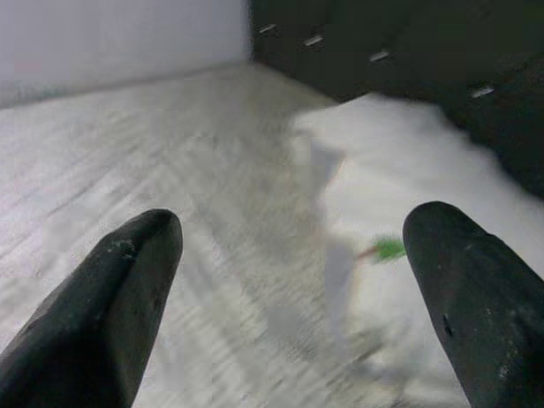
Judging by eye, the point at column 103, row 154 is 85.7 centimeters from the camera.
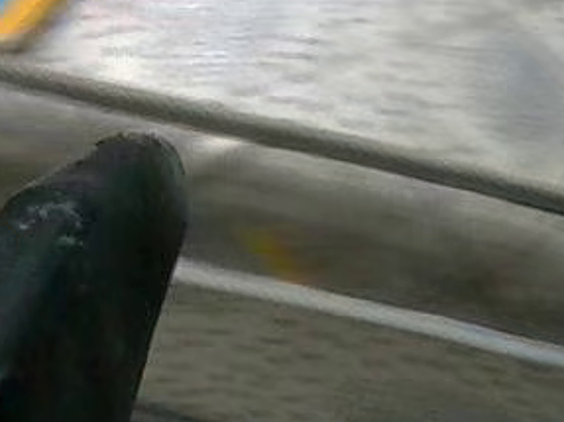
Judging by eye, the point at column 537, row 50 is 41.2 centimeters from the camera.
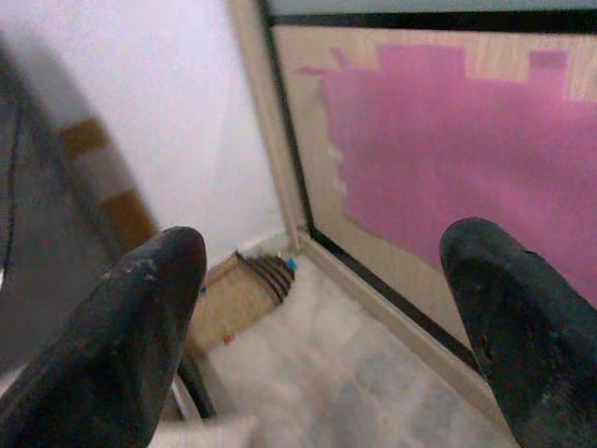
Judging by eye, the point at column 576, row 178 is 41.5 centimeters from the camera.
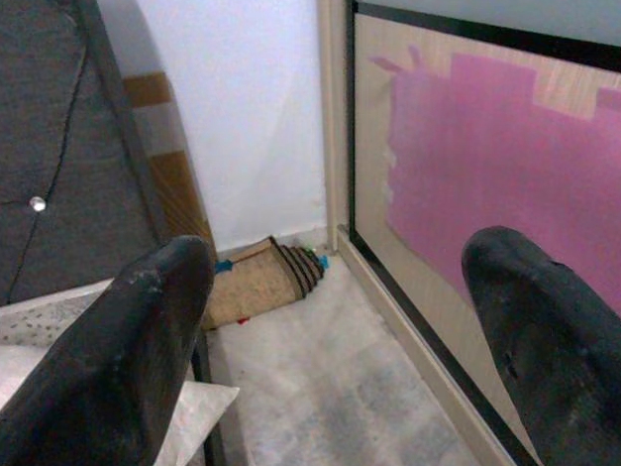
Judging by eye, the point at column 143, row 76 is 88.7 centimeters from the camera.
